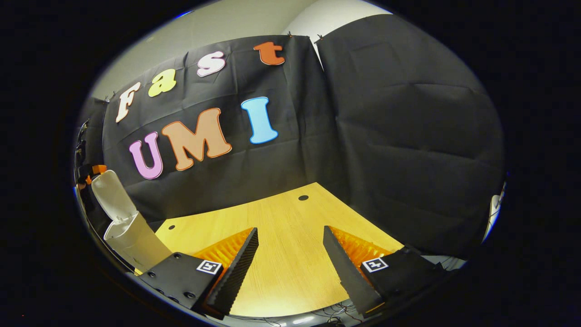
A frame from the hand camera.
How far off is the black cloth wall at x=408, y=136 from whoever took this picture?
approx. 0.452 m

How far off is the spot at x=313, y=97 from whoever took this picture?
approx. 0.777 m

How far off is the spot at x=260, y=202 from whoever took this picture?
approx. 0.815 m

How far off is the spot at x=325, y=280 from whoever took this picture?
approx. 0.287 m

